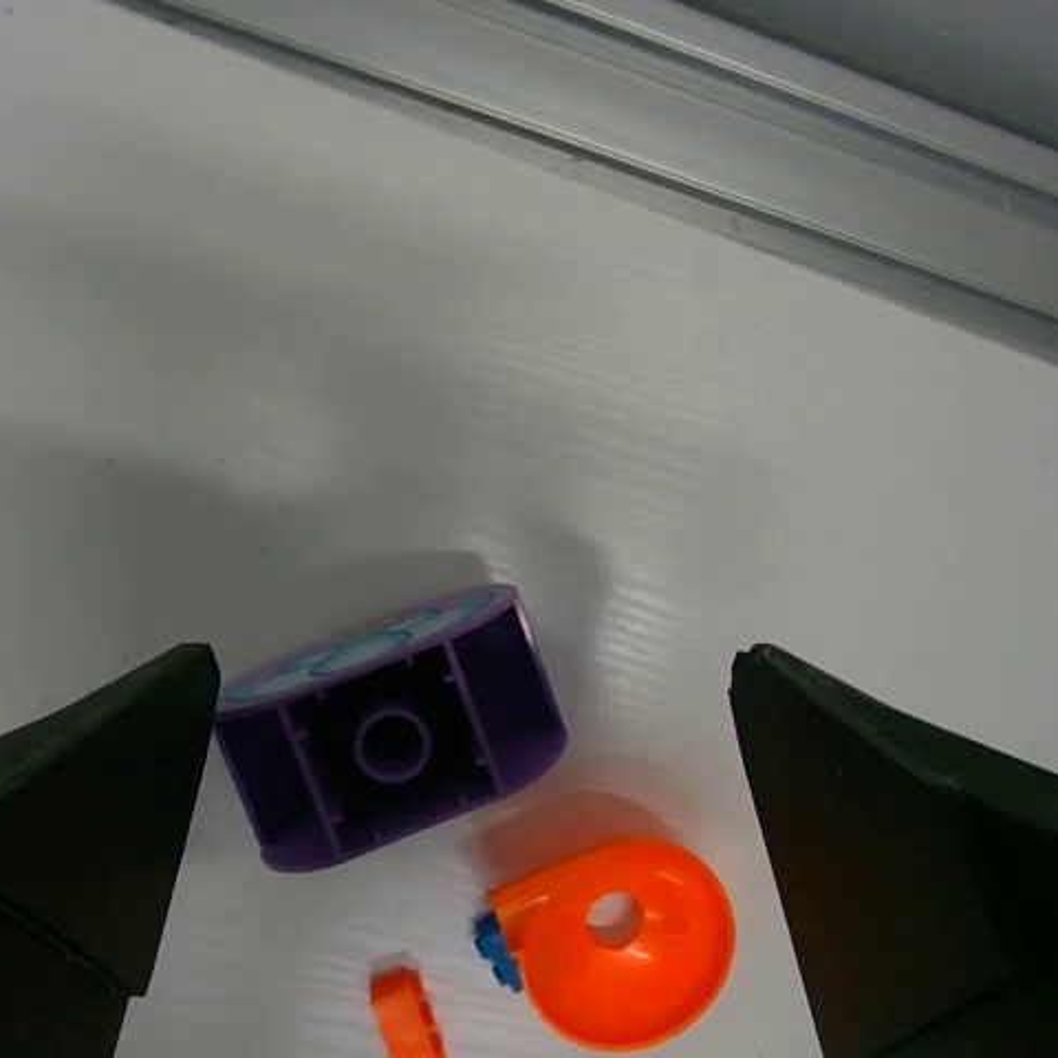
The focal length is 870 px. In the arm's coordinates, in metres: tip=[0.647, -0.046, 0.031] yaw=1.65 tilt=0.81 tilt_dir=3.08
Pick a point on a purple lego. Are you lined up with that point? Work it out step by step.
Purple lego: at (395, 739)
Where the gripper would land, going straight down: (466, 658)
Offset right in the image ≈ -0.013 m
Offset up in the image ≈ -0.014 m
Image right, in the arm's axes = (cos(yaw), sin(yaw)) = (cos(1.65), sin(1.65)) = (-0.079, 0.997)
Image up, in the arm's axes = (-sin(yaw), cos(yaw)) = (-0.997, -0.079)
Move = offset right * image right + offset up * image up = -0.013 * (-0.079, 0.997) + (-0.014) * (-0.997, -0.079) = (0.015, -0.012) m
Target = tip + move = (0.647, -0.046) + (0.015, -0.012) = (0.662, -0.058) m
Distance to move = sqrt(0.015^2 + (-0.012)^2) = 0.019 m
Lined up (within 0.02 m)? 0.019 < 0.02, so yes
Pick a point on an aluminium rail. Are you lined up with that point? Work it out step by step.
Aluminium rail: at (759, 177)
Where the gripper would land, going straight down: (466, 658)
Offset right in the image ≈ 0.071 m
Offset up in the image ≈ 0.100 m
Image right, in the arm's axes = (cos(yaw), sin(yaw)) = (cos(1.65), sin(1.65)) = (-0.079, 0.997)
Image up, in the arm's axes = (-sin(yaw), cos(yaw)) = (-0.997, -0.079)
Move = offset right * image right + offset up * image up = 0.071 * (-0.079, 0.997) + 0.100 * (-0.997, -0.079) = (-0.105, 0.063) m
Target = tip + move = (0.647, -0.046) + (-0.105, 0.063) = (0.542, 0.017) m
Distance to move = sqrt((-0.105)^2 + 0.063^2) = 0.122 m
Lined up (within 0.02 m)? 0.122 >= 0.02, so no
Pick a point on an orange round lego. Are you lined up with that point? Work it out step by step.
Orange round lego: at (616, 937)
Where the gripper would land, going straight down: (466, 658)
Offset right in the image ≈ 0.037 m
Offset up in the image ≈ -0.073 m
Image right, in the arm's axes = (cos(yaw), sin(yaw)) = (cos(1.65), sin(1.65)) = (-0.079, 0.997)
Image up, in the arm's axes = (-sin(yaw), cos(yaw)) = (-0.997, -0.079)
Move = offset right * image right + offset up * image up = 0.037 * (-0.079, 0.997) + (-0.073) * (-0.997, -0.079) = (0.070, 0.043) m
Target = tip + move = (0.647, -0.046) + (0.070, 0.043) = (0.717, -0.003) m
Distance to move = sqrt(0.070^2 + 0.043^2) = 0.082 m
Lined up (within 0.02 m)? 0.082 >= 0.02, so no
